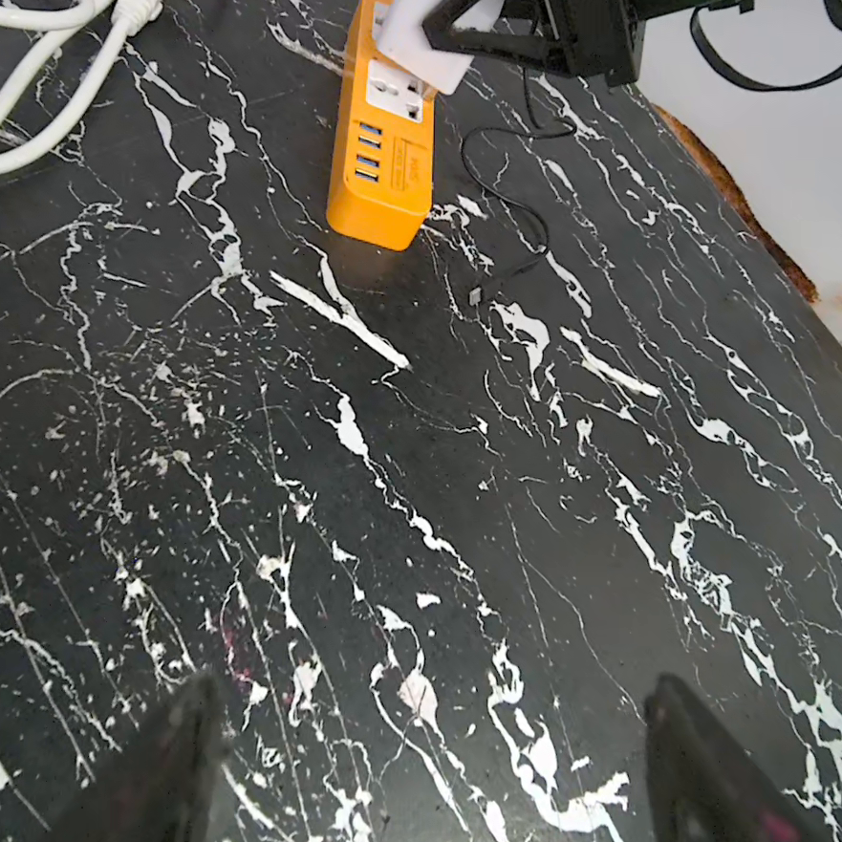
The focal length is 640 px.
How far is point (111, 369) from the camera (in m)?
0.27
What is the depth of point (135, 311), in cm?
28.0
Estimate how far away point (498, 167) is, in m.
0.42
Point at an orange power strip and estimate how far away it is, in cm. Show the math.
Position in the image: (389, 102)
Edge pixels: (340, 112), (432, 123)
Size in the image = √((432 − 340)² + (123 − 112)²) = 93 px
Physical size ≈ 5.2 cm
Distance = focal length × physical size ÷ size in the image = 640 × 5.2 ÷ 93 = 35.8 cm
